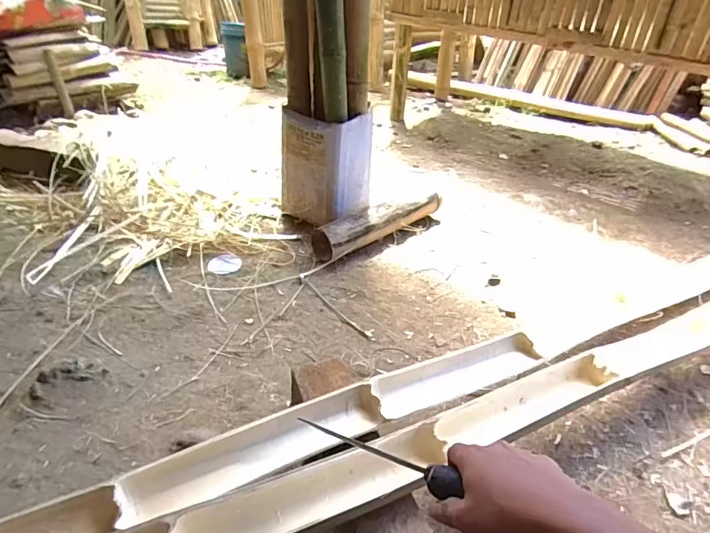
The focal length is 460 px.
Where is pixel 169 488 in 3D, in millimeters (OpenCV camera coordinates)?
(-265, 317, 655)

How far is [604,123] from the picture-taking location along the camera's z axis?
246.3 centimetres

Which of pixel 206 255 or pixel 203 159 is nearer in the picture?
pixel 206 255

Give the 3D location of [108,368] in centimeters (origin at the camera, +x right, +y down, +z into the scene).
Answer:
(-51.3, 21.2, 95.4)

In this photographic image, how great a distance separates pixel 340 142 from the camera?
128.2 cm

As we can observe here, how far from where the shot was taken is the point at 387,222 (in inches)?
54.35

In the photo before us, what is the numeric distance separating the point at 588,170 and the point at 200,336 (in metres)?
1.818

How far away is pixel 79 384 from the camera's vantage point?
906mm

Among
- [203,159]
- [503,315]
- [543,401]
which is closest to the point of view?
[543,401]

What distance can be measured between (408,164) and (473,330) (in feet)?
3.288

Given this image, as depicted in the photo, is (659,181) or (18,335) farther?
(659,181)

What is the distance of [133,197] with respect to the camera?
1.437m

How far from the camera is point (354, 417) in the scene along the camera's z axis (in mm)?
790

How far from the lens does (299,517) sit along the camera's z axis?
2.184 ft

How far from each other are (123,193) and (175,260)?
0.349 meters

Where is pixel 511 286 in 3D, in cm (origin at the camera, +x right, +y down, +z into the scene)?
(43.5, 5.6, 127.7)

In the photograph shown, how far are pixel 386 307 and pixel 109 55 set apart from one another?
211.9cm

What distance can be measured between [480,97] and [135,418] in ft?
8.243

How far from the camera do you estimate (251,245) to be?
4.469 feet

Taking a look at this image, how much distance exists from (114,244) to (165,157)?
19.10 inches

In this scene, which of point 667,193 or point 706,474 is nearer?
point 706,474

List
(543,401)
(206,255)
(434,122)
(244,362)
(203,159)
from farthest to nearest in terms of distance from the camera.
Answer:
(434,122) → (203,159) → (206,255) → (244,362) → (543,401)

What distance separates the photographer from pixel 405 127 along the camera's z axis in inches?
91.63
